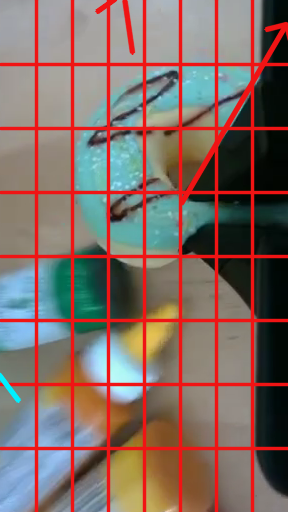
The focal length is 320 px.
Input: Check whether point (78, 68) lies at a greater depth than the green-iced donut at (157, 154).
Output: Yes.
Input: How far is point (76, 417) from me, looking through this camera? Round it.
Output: ~12 cm.
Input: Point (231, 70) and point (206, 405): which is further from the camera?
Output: Point (206, 405).
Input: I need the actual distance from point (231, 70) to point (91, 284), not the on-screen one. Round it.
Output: ~9 cm.
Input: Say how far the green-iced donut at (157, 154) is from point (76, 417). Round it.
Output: ~10 cm.
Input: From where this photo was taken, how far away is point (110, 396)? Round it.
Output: ~12 cm.
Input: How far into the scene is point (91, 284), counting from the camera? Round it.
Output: ~13 cm.
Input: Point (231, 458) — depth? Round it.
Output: ~14 cm.
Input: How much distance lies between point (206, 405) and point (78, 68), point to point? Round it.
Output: ~18 cm.
